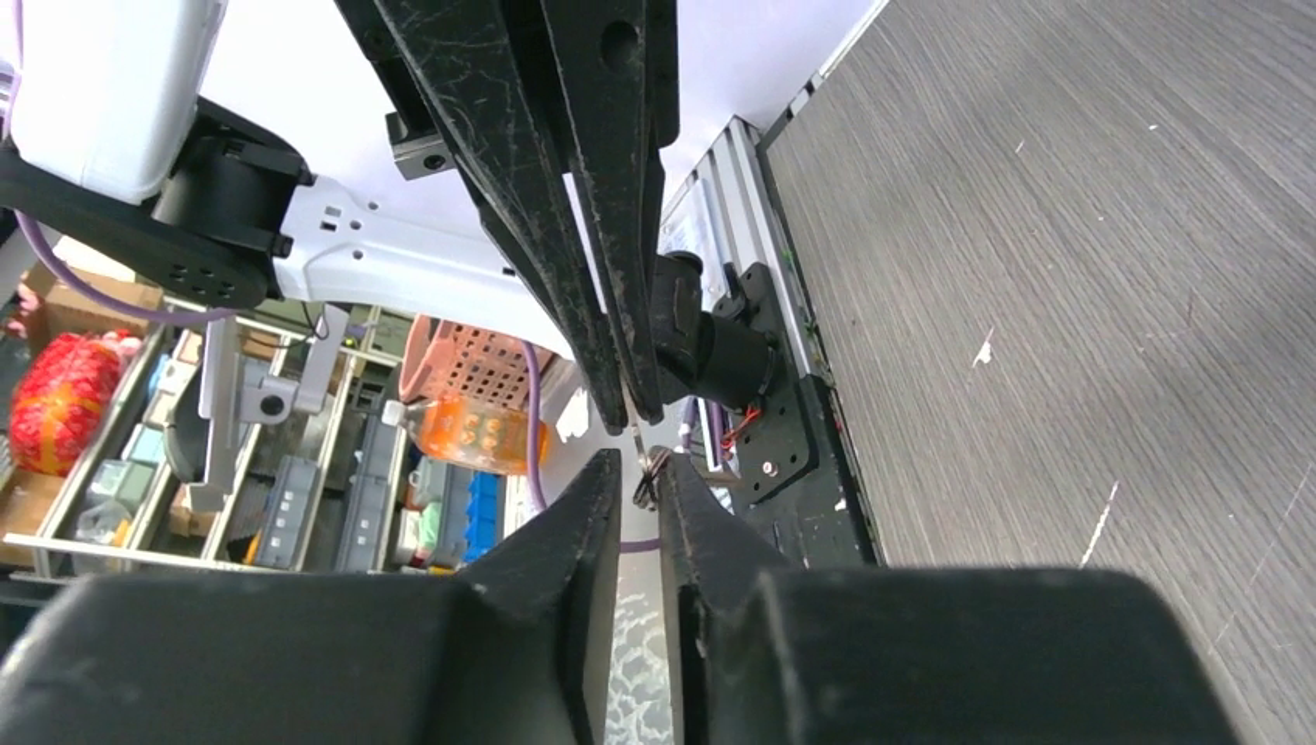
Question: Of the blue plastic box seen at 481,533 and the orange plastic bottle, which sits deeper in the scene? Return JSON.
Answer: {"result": "blue plastic box"}

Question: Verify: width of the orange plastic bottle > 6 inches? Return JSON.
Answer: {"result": false}

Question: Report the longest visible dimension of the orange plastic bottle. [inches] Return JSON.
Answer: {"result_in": 7.2}

